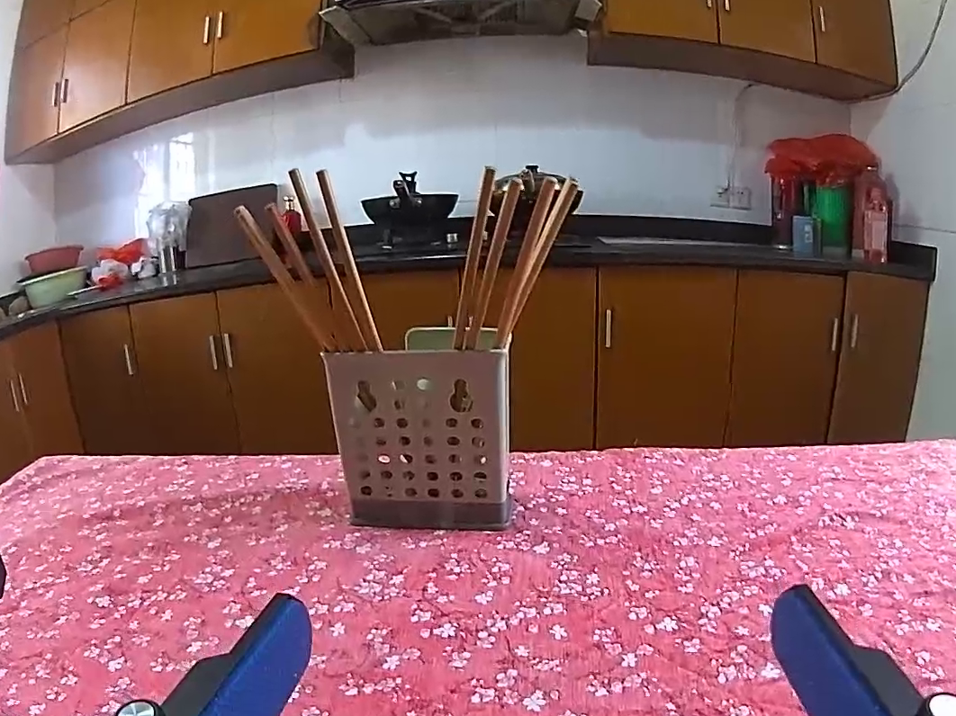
To get to the beige perforated utensil holder at (420, 421), does the pot at (406, 210) need to travel up or down in the frame?
(A) down
(B) up
(A)
In this gripper camera view, is the beige perforated utensil holder at (420, 421) narrow enough to fit between fingers that open to 60 millimetres?
(A) Yes
(B) No
(B)
If the gripper picked up the beige perforated utensil holder at (420, 421), would it bring it closer to the camera or farther from the camera to place it at the pot at (406, 210)?
(A) farther
(B) closer
(A)
